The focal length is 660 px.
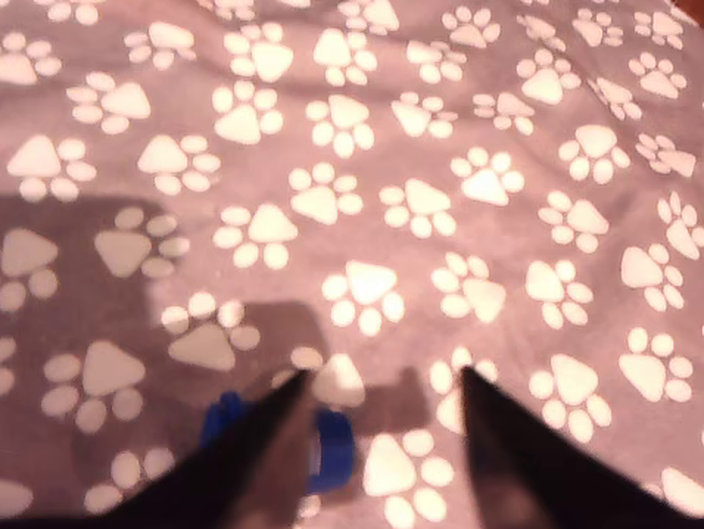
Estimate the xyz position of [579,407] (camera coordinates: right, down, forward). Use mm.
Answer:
(87, 54, 255)

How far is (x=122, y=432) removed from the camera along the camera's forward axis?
0.22 metres

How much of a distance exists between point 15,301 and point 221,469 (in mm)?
174

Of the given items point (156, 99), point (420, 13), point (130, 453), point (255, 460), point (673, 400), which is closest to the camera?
point (255, 460)

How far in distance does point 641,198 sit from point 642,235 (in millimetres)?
20

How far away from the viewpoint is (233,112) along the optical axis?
0.963 ft

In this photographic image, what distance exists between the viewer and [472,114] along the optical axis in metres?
0.33

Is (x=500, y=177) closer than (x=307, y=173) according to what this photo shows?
No

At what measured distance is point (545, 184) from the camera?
1.021ft

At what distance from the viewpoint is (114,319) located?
237mm

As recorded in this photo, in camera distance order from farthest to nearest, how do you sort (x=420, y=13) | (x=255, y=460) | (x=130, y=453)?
(x=420, y=13) > (x=130, y=453) > (x=255, y=460)

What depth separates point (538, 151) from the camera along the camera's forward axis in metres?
0.32

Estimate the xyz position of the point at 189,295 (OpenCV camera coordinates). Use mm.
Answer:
(-60, 11, 247)

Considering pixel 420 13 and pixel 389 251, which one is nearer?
pixel 389 251

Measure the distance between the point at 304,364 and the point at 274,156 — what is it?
0.315 feet

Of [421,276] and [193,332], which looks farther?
[421,276]

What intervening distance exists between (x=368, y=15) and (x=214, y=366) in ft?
0.68

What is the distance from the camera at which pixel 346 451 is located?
21.0cm

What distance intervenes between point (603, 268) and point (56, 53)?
0.847 ft

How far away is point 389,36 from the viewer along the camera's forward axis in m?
0.34

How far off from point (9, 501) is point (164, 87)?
0.577ft

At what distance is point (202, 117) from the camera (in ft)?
0.95

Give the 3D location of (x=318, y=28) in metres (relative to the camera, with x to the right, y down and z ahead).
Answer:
(-0.017, -0.118, 0.328)
